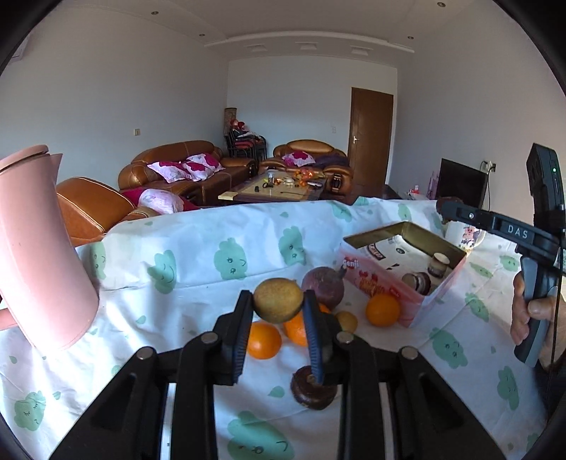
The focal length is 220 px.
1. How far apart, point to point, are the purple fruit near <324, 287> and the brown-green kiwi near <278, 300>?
12.1 cm
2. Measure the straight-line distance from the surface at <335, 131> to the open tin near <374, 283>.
436.7 cm
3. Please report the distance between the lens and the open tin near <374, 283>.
24.3 cm
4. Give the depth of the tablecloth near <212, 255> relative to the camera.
28.6 cm
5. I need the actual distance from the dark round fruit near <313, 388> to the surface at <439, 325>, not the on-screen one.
19.0 cm
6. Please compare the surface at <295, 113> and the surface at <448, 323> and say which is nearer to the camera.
the surface at <448, 323>
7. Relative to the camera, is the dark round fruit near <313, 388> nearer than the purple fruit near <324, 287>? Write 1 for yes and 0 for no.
1
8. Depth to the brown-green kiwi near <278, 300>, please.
10.7 cm
